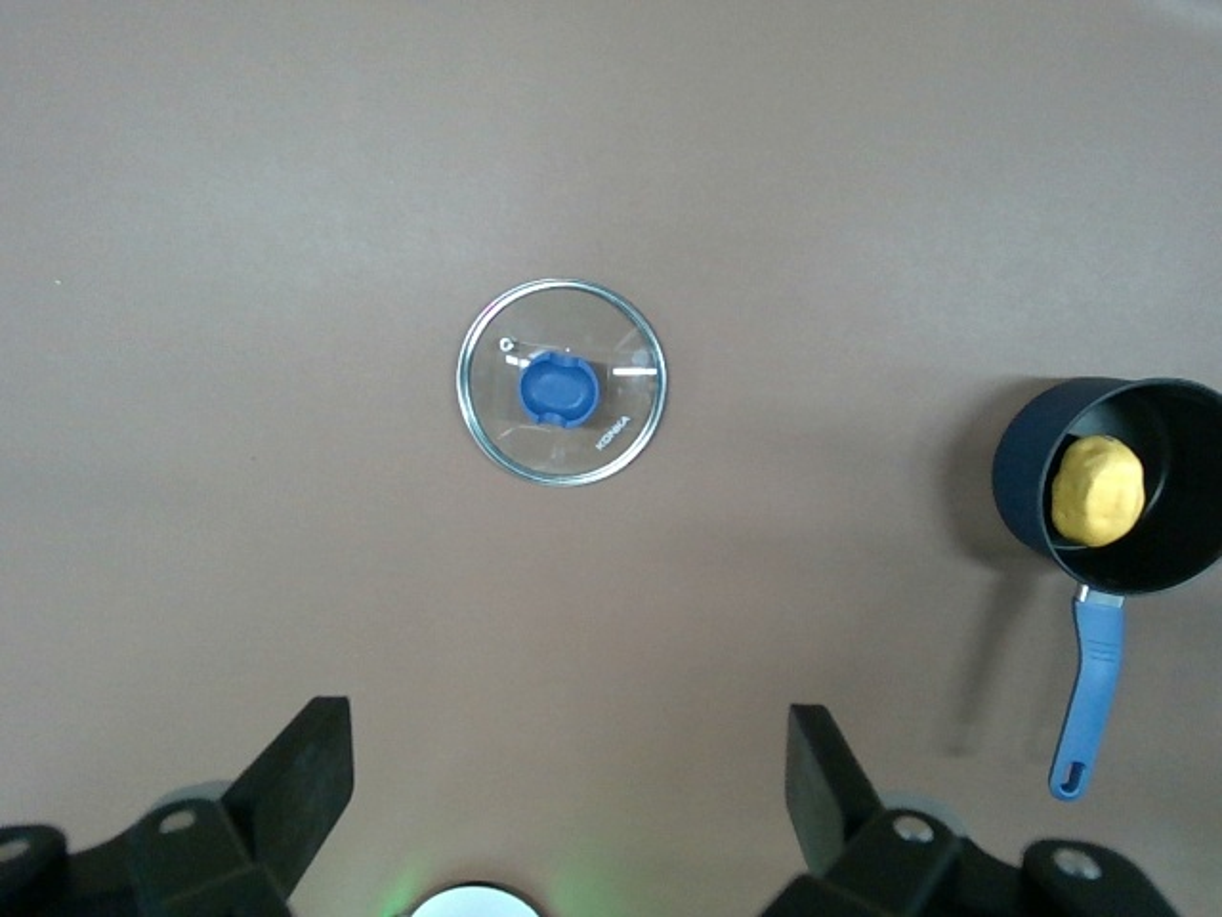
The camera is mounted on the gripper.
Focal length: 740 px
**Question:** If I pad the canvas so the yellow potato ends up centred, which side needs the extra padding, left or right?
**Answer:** right

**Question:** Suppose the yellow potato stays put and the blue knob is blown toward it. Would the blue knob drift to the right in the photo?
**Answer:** yes

